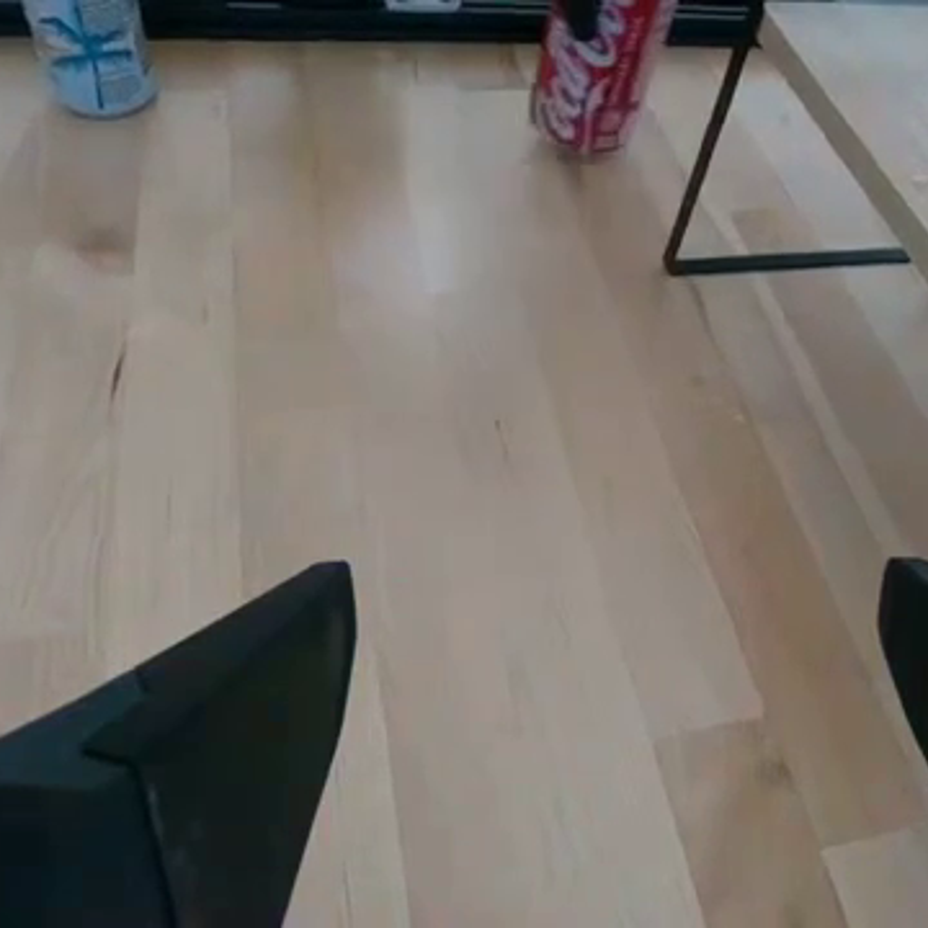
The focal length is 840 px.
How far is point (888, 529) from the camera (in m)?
0.37
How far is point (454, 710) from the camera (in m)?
0.30
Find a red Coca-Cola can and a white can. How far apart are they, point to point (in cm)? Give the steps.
Red Coca-Cola can: pixel (578, 42), depth ≈ 45.4 cm
White can: pixel (76, 42), depth ≈ 43.8 cm
Offset across the image ≈ 26.8 cm
Depth offset = 45.4 − 43.8 = 1.6 cm
Distance = √(offset across the image² + depth offset²) = √(26.8² + 1.6²) = 26.8 cm
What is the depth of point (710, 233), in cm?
48.3
